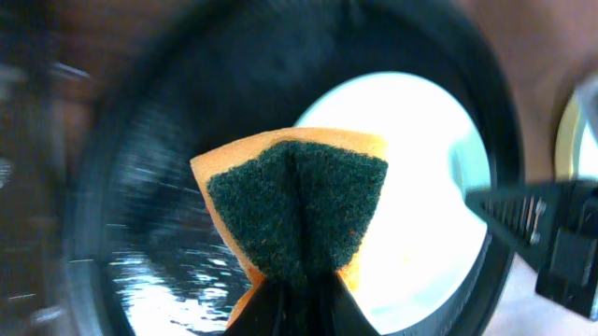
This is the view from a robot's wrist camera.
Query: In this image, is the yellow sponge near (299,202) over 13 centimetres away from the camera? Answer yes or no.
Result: No.
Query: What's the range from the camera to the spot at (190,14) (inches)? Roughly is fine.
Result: About 6 inches.
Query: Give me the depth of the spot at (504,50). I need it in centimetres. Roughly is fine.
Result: About 29 centimetres.
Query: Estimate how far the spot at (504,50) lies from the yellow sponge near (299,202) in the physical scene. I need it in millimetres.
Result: Estimated: 310 millimetres.
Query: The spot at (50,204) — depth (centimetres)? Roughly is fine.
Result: Somewhere near 15 centimetres.
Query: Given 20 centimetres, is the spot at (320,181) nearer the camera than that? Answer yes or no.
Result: Yes.
